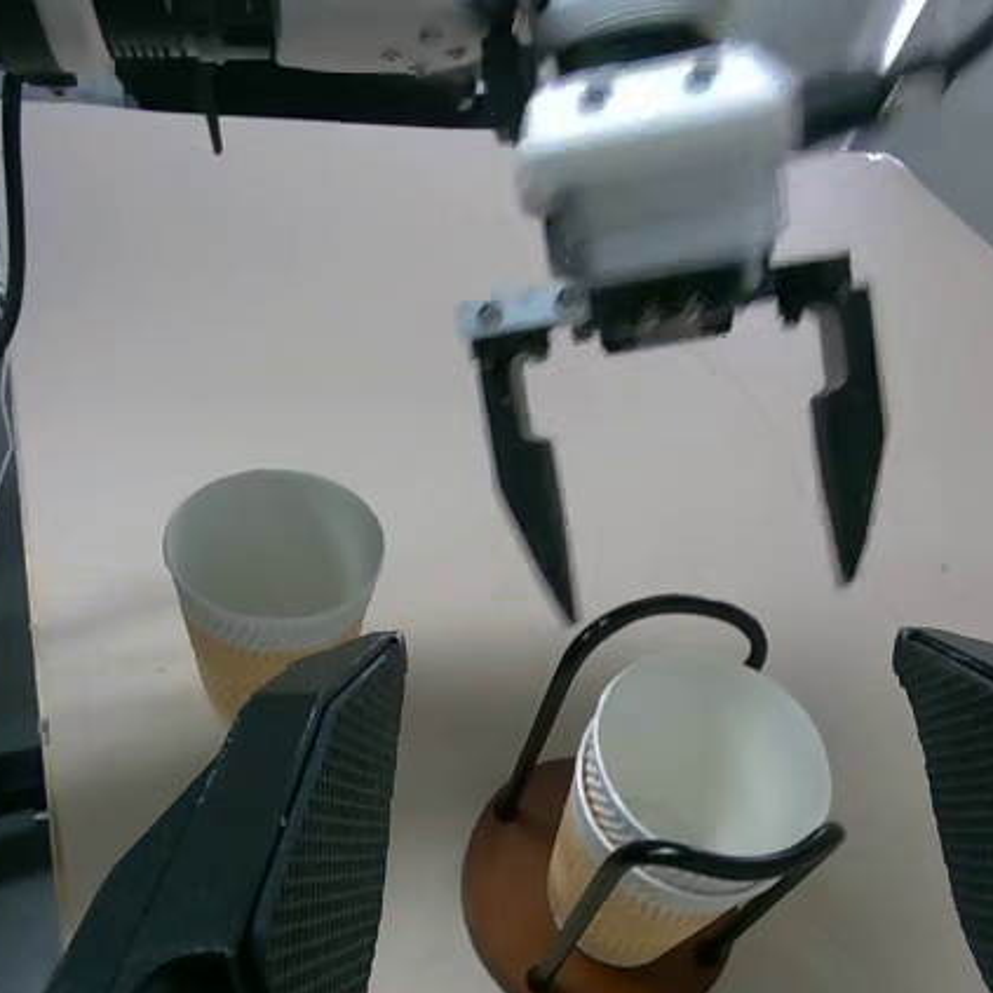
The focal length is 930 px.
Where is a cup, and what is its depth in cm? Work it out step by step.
Position in the image: (271, 550)
Edges: (187, 623), (364, 504)
Span in the image = sqrt((364 - 187)^2 + (623 - 504)^2) = 213 px
Real span: about 7.5 cm
Depth = focal length * real span / span in the image = 930 * 7.5 / 213 = 32.7 cm
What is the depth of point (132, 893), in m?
0.06
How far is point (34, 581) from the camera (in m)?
0.39
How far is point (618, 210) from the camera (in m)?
0.16
